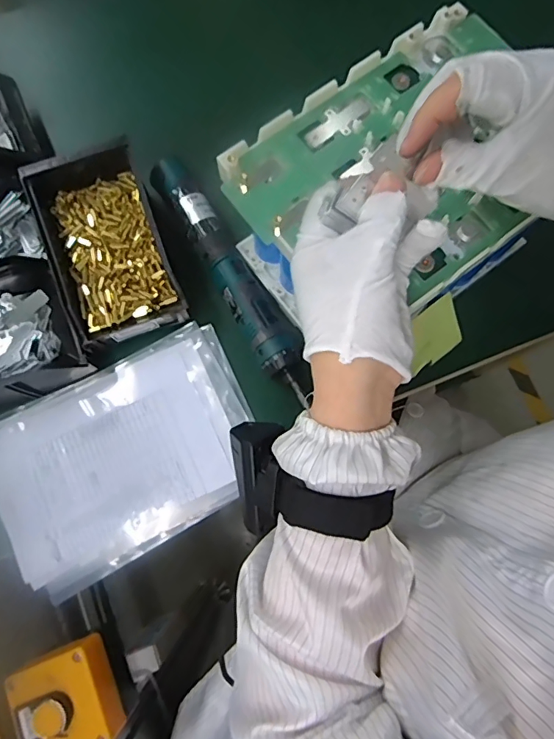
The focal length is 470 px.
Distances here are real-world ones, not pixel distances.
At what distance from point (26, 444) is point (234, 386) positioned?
0.207 m

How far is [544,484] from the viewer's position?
11.58 inches

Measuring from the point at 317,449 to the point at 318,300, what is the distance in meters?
0.082

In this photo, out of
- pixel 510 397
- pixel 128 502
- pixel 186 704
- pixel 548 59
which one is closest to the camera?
pixel 548 59

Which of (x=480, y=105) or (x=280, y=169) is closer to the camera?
(x=480, y=105)

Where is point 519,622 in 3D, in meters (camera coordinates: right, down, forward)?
(0.124, 0.130, 0.240)

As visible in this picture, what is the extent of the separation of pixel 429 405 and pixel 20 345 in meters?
0.434

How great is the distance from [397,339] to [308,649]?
0.173m

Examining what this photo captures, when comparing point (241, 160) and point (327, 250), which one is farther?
point (241, 160)

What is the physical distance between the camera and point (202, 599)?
1.090 meters

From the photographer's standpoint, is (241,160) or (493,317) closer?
(241,160)

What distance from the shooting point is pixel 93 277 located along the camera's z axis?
0.452 metres

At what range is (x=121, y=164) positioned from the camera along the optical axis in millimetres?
466

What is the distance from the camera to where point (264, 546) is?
0.311 meters

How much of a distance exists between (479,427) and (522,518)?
266mm

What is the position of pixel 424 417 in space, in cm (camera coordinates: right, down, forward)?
(16.3, 5.3, 51.9)

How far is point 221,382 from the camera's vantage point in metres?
0.468

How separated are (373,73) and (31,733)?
1.909 ft

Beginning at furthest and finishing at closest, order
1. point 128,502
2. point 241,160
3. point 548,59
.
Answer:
point 128,502
point 241,160
point 548,59

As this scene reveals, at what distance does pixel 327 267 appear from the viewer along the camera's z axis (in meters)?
0.262

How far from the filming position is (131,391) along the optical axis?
46.7 centimetres

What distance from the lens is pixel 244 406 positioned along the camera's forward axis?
0.461 meters

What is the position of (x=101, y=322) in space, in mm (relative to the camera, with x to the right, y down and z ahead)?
(-165, -44, 440)
